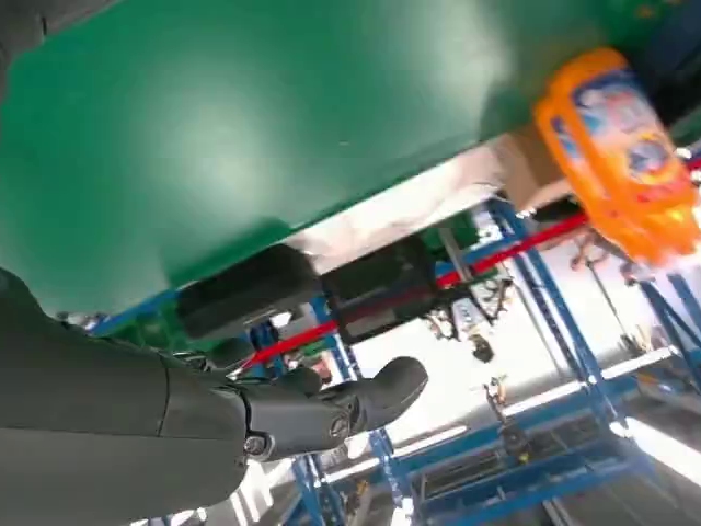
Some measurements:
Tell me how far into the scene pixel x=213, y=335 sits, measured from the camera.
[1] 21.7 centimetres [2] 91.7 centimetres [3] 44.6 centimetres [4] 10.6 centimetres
2

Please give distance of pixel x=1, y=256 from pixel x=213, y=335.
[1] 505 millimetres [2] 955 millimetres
1

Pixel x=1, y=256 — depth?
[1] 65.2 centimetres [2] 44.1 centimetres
2

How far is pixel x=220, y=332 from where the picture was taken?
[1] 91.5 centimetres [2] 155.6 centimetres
1

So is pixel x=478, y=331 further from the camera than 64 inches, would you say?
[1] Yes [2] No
1

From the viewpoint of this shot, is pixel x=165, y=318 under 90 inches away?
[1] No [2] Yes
1

